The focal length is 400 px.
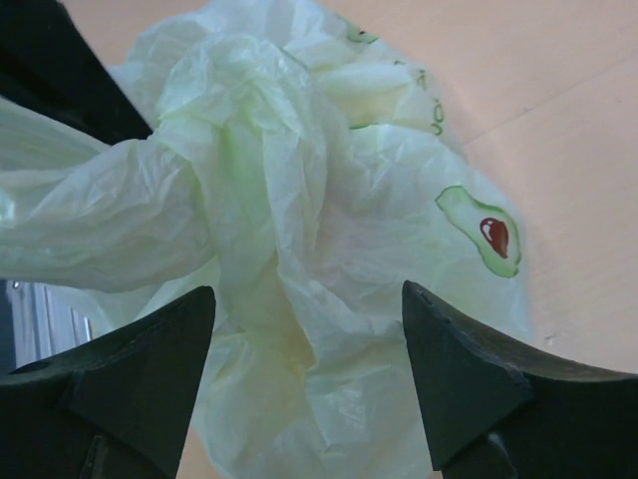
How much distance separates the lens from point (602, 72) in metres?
0.257

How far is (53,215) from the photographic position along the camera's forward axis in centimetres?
11.3

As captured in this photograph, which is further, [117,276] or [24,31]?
[117,276]

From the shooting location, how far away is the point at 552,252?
0.788 feet

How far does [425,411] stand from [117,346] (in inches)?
3.48

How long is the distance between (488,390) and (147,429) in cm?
7.7

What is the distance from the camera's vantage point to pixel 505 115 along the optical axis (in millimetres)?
272

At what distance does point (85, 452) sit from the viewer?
0.227 ft

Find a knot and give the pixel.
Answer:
[244, 165]

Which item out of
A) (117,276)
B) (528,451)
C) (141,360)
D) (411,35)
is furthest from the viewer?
(411,35)

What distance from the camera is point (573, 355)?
223mm

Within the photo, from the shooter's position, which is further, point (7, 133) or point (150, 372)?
point (7, 133)

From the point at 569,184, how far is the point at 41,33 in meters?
0.274

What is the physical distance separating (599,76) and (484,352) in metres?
0.264

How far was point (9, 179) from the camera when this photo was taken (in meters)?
0.111

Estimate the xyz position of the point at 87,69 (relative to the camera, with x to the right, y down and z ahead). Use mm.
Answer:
(-78, -58, 130)

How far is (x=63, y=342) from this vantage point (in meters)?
0.359

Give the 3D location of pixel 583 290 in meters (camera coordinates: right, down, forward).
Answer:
(0.155, 0.028, 0.229)
